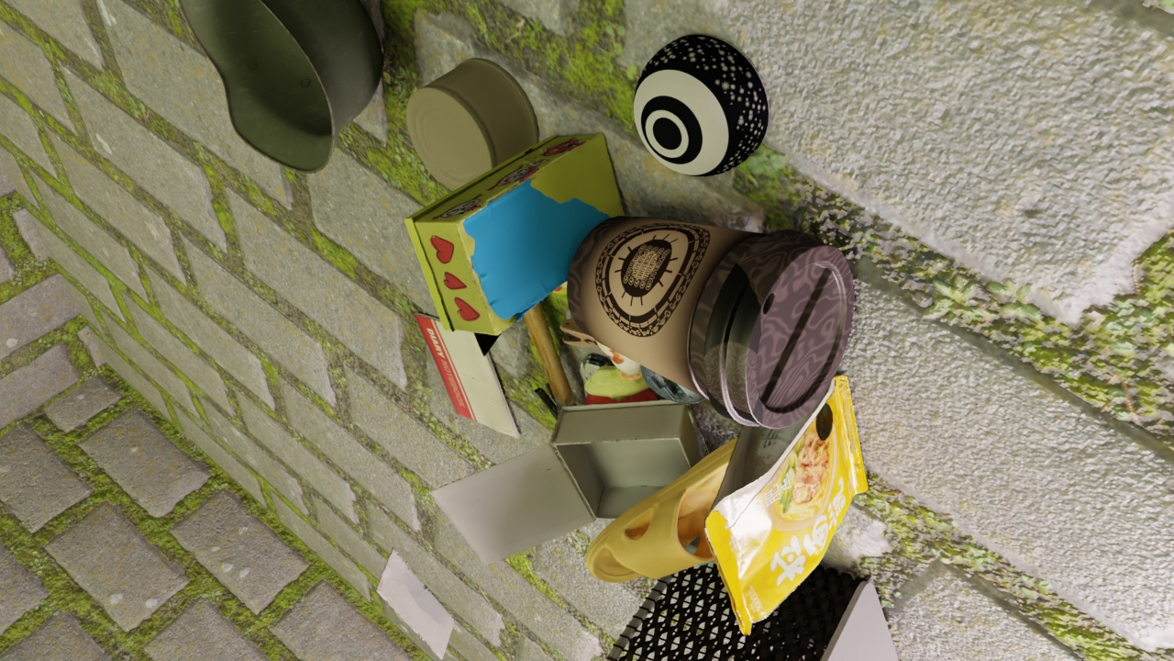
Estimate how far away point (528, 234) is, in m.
0.778
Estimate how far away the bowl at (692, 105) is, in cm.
71.7
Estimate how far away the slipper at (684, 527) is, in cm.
110.4
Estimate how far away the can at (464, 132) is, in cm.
90.6
